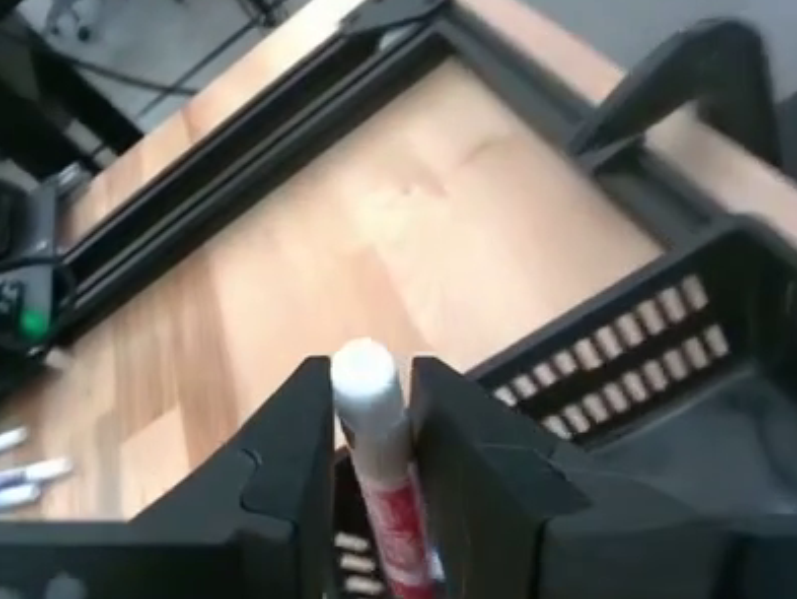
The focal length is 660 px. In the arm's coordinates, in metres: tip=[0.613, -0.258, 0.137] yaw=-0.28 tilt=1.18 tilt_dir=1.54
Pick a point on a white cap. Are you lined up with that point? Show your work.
White cap: at (366, 413)
Going straight down, the gripper lands at: (371, 377)
Error right in the picture ≈ 0.002 m
Error up in the picture ≈ -0.012 m
Picture right, in the arm's axes = (cos(yaw), sin(yaw)) = (cos(-0.28), sin(-0.28)) = (0.961, -0.276)
Picture up, in the arm's axes = (-sin(yaw), cos(yaw)) = (0.276, 0.961)
Move = error right · picture right + error up · picture up = 0.002 · (0.961, -0.276) + (-0.012) · (0.276, 0.961) = (-0.001, -0.012) m
Target = tip + move = (0.613, -0.258) + (-0.001, -0.012) = (0.612, -0.270) m
Distance to move = √((-0.001)² + (-0.012)²) = 0.012 m
Lined up (within 0.02 m)? 0.012 < 0.02, so yes
